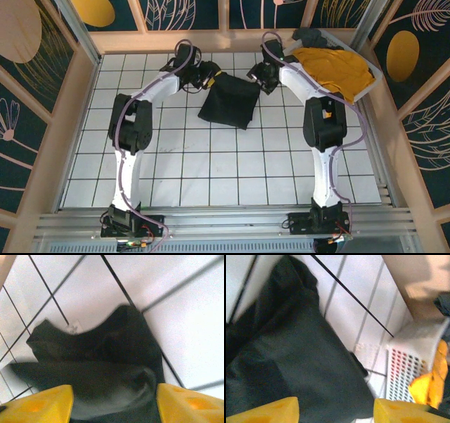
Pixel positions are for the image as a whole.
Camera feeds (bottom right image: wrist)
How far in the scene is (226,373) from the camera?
134 millimetres

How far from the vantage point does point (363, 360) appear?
33.2 centimetres

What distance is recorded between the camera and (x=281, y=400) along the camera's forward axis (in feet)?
0.27

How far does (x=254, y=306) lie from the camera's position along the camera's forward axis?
14.5cm

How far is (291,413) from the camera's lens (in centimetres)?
7.8

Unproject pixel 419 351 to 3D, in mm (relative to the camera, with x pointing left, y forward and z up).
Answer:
(-164, 344, -26)

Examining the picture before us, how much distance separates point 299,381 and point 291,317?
6.8 cm

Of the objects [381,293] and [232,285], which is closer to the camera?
[232,285]

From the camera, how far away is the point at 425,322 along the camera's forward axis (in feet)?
1.41

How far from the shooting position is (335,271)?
0.22m

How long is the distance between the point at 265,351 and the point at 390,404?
0.378 feet

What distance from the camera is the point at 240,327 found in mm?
139

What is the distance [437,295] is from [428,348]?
0.16m

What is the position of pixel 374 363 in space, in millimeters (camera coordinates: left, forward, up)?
(-80, 374, -54)

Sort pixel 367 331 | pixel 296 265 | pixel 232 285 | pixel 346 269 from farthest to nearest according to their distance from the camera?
pixel 367 331 → pixel 346 269 → pixel 296 265 → pixel 232 285

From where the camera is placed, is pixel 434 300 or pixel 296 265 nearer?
pixel 296 265

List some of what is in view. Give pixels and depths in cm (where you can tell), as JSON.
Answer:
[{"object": "black t-shirt", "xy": [291, 352]}, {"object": "basket", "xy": [406, 369], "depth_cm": 37.8}]

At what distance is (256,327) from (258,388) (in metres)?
0.06
